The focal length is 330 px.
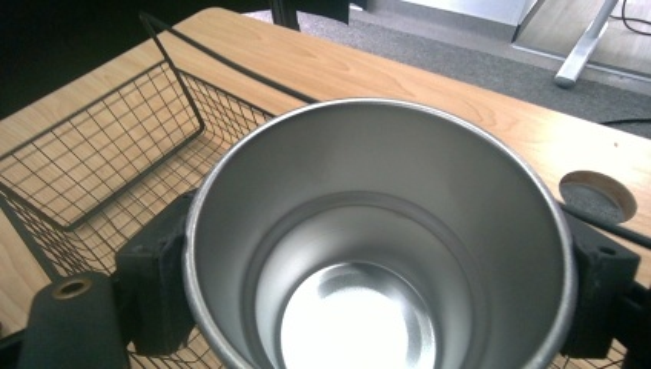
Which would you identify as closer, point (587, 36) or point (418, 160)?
point (418, 160)

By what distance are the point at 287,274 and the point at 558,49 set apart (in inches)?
71.41

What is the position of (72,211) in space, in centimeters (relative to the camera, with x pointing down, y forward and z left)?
(2.4, 28.7, 21.9)

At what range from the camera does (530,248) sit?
0.076 meters

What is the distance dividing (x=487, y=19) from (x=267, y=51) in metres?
1.479

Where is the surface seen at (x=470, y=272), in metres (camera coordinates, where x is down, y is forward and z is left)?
(0.025, 0.093, -0.041)

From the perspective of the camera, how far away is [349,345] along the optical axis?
102 mm

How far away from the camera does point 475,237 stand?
0.302ft

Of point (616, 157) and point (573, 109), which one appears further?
point (573, 109)

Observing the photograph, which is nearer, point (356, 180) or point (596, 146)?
point (356, 180)

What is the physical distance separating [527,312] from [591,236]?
0.070 feet

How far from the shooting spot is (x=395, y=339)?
102 mm

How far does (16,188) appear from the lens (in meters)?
0.315

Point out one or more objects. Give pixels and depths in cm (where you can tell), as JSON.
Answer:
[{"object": "basket", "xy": [92, 154]}, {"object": "cup", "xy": [376, 254], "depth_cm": 11.8}]

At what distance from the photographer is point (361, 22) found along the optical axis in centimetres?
181.2

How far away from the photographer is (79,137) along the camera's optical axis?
1.154 feet

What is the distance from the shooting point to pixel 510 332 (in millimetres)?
73

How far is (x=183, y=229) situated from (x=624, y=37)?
2.014 metres
